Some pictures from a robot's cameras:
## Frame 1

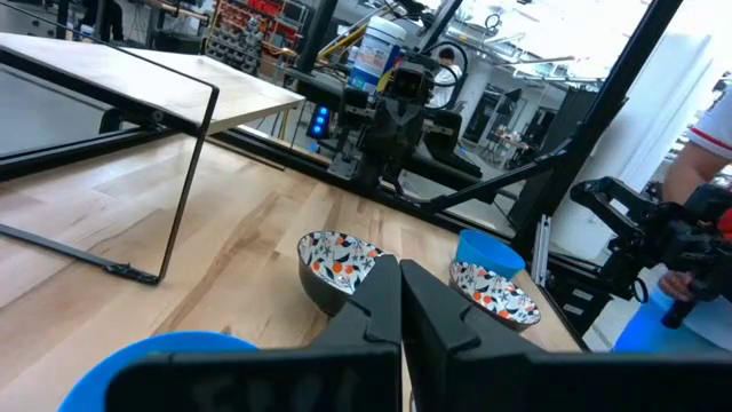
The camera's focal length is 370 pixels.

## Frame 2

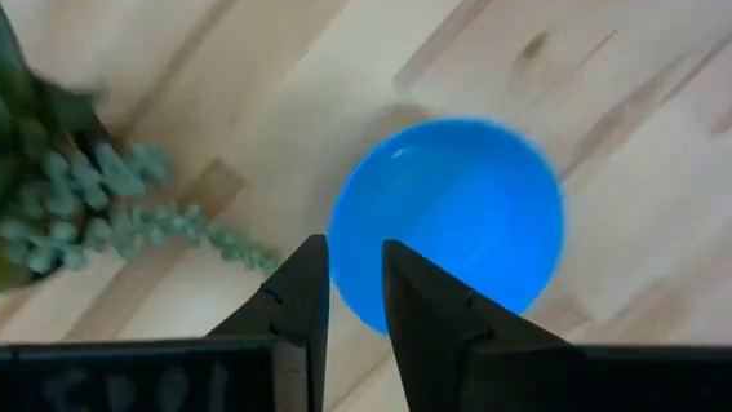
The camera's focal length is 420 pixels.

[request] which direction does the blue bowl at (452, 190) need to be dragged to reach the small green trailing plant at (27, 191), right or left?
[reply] left
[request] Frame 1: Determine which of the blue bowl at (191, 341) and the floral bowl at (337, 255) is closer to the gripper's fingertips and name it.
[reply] blue bowl
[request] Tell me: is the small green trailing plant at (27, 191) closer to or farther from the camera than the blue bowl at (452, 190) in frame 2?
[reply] closer
